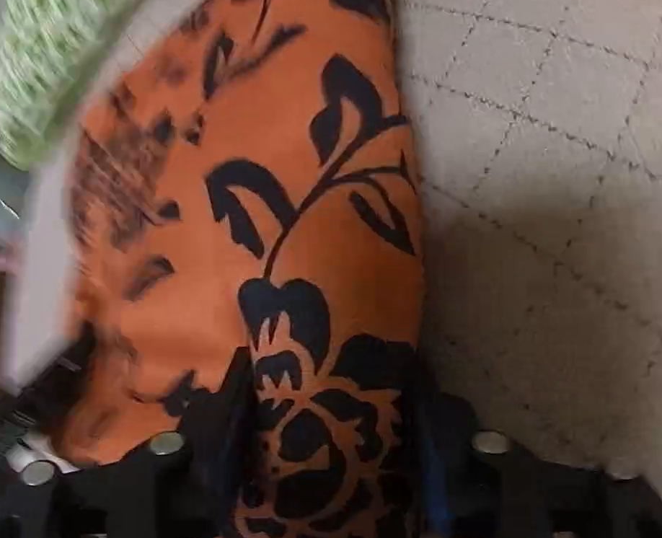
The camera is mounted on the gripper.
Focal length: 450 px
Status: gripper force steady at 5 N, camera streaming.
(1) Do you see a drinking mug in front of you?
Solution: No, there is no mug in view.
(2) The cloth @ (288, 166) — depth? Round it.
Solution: About 0.11 meters.
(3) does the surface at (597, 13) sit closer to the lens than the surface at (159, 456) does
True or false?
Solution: False.
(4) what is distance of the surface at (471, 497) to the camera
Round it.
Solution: Estimated at 0.07 meters.
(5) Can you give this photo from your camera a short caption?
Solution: Gripping orange fabric with black floral print
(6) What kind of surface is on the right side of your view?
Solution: Pale fabric with stitched lines
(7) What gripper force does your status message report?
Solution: 5 N
